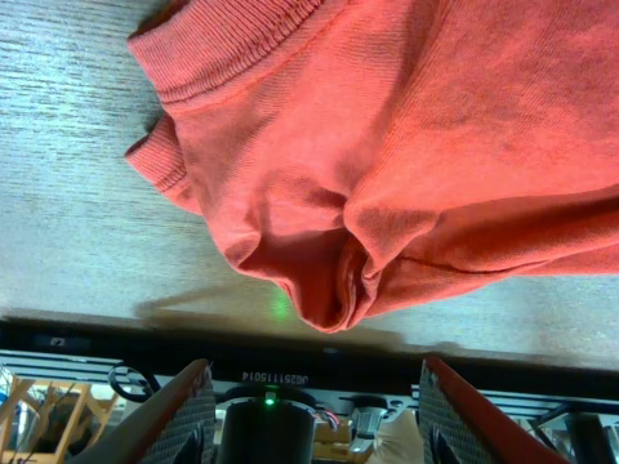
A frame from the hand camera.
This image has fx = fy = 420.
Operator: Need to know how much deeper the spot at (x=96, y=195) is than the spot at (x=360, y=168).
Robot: 3.3 cm
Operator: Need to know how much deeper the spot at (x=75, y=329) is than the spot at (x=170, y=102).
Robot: 16.1 cm
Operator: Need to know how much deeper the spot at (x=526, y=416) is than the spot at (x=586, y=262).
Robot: 15.2 cm
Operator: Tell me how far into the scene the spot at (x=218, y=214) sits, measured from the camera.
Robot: 16.5 cm
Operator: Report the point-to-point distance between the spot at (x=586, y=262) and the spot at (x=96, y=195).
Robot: 21.9 cm
